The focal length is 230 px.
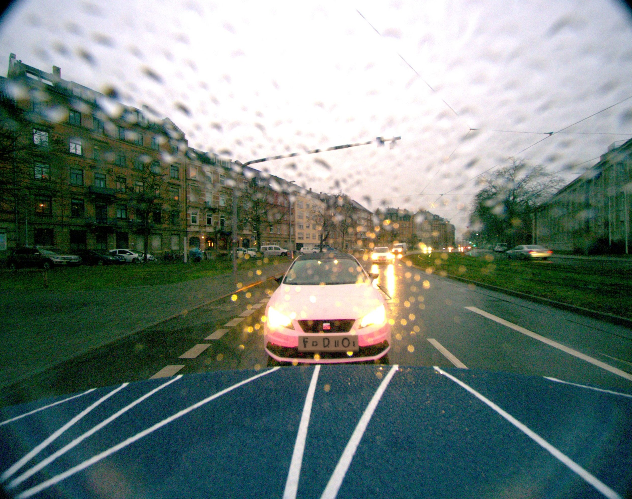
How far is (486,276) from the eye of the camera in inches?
430

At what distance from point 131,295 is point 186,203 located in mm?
32900

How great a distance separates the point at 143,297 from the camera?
7716 millimetres

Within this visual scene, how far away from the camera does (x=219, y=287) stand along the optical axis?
32.8 ft

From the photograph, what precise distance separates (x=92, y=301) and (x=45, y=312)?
112cm

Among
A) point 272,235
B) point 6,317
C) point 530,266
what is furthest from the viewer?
point 272,235

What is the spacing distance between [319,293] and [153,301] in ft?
21.1

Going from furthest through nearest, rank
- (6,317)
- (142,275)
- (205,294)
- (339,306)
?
(142,275)
(205,294)
(6,317)
(339,306)

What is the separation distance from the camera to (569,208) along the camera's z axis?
143ft

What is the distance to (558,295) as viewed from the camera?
21.5ft

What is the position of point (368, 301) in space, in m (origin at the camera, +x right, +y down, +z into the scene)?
(0.78, 0.76, 3.36)

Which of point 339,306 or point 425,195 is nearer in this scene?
point 339,306

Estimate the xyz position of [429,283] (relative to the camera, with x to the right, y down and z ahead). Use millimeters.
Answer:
(4891, 1454, 9832)

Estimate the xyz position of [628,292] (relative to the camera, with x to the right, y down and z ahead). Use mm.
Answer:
(9926, 1350, 7168)

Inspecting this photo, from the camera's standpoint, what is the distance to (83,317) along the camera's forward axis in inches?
223

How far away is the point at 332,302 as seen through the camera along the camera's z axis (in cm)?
327

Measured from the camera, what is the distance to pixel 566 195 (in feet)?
145

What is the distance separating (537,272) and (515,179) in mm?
37422

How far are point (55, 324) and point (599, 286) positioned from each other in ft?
53.2

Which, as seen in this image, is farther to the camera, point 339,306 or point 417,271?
point 417,271

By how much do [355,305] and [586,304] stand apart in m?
6.65

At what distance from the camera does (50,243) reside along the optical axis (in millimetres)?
25134

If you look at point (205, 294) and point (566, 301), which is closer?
point (566, 301)
